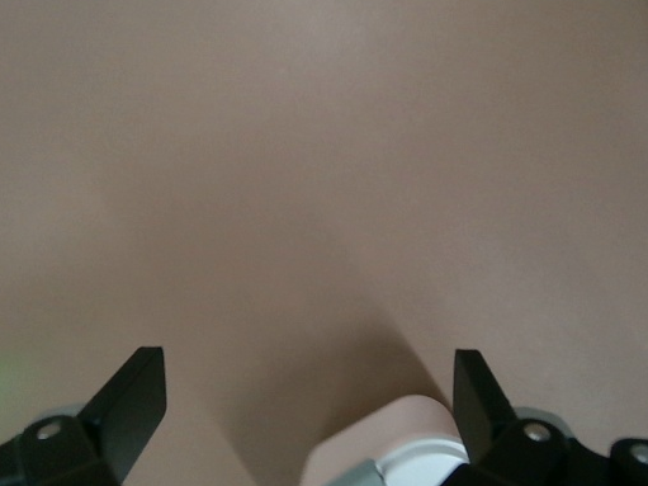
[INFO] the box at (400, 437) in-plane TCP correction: right 0.068 m, then down 0.205 m
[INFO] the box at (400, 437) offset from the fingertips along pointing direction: 0.294 m
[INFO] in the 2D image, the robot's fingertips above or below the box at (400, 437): above
